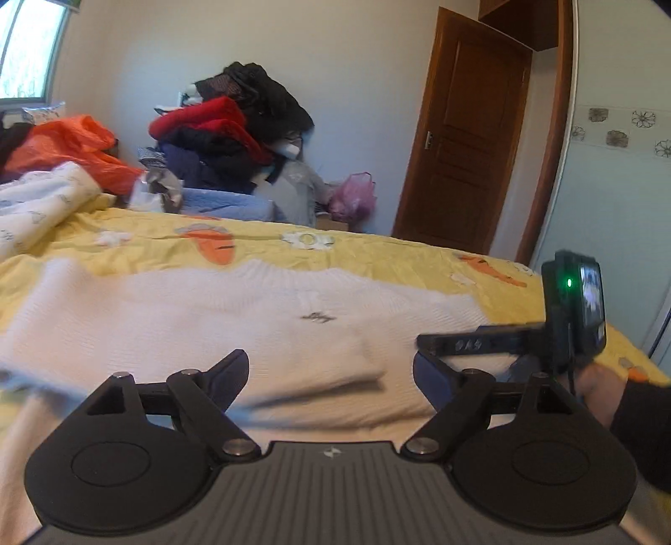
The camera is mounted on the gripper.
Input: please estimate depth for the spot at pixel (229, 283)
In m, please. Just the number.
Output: 0.350
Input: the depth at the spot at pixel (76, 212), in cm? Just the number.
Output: 40.7
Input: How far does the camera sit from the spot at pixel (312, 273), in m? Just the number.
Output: 0.425
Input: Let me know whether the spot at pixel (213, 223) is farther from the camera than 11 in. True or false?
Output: true
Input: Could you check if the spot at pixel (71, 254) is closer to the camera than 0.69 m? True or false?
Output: true
